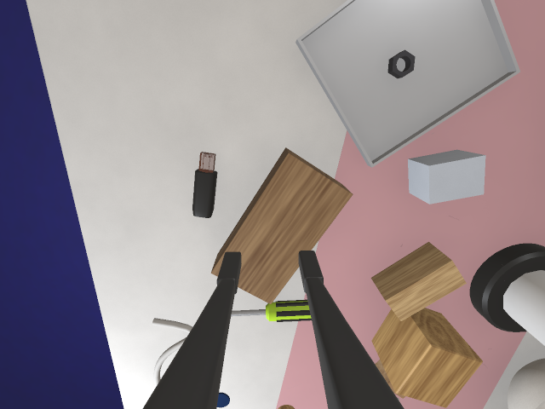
- the block at (425, 356) depth (from camera): 231 mm
- viewer distance to the screwdriver at (281, 311): 268 mm
- depth reading for the plug at (204, 186): 232 mm
- distance the tray at (439, 78) to the screwdriver at (281, 311): 240 mm
- pixel (220, 93) z distance from camera: 223 mm
- measured depth of the nut at (408, 61): 210 mm
- lens-to-pixel (85, 331) distance: 1177 mm
